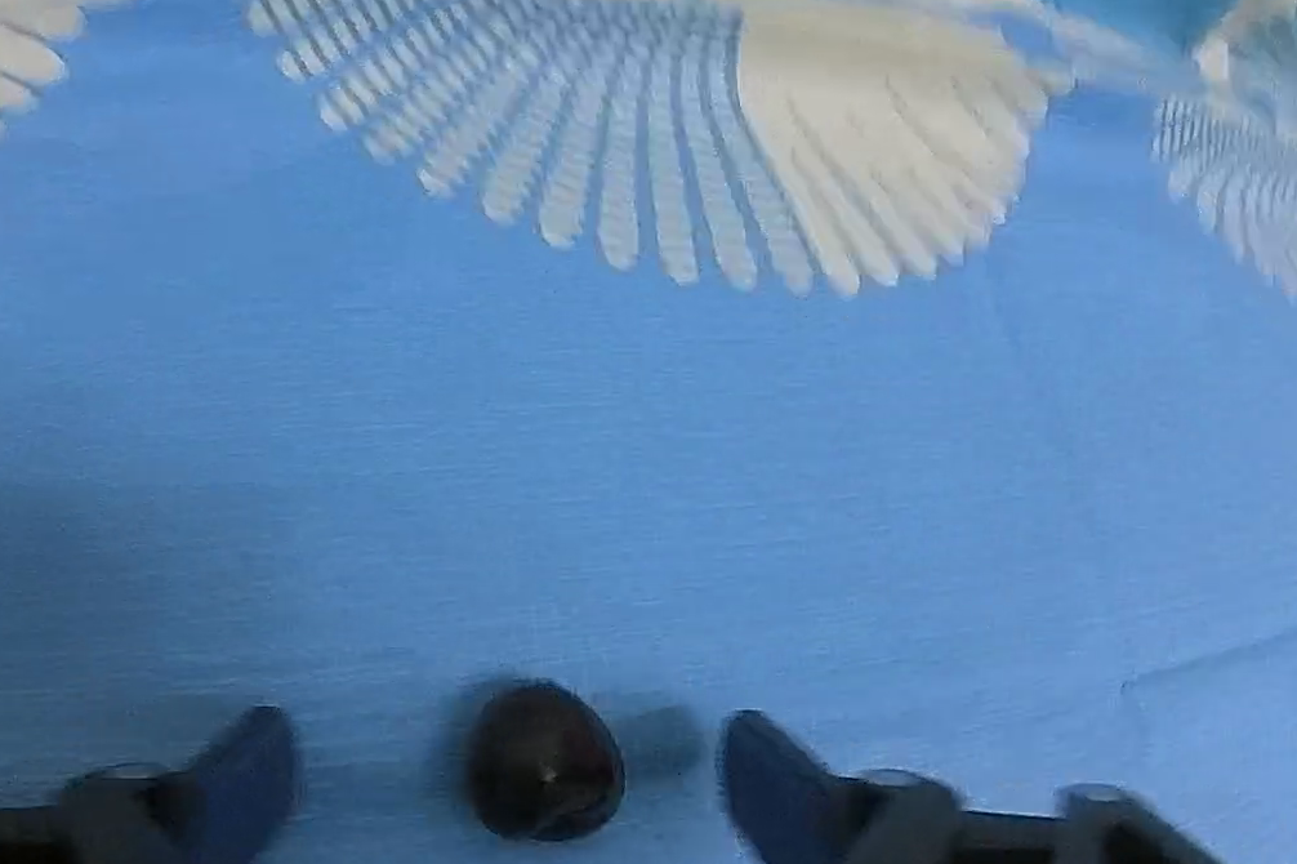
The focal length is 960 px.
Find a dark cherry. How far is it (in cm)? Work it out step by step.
Position in the image: (542, 755)
Opposite edges: (546, 682), (546, 840)
Size in pixels = 840 − 682 = 158 px
Real size ≈ 2.6 cm
Depth = focal length × real size ÷ size in pixels = 960 × 2.6 ÷ 158 = 15.8 cm
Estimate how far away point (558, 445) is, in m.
0.191
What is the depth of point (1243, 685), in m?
0.194
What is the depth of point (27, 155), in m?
0.196
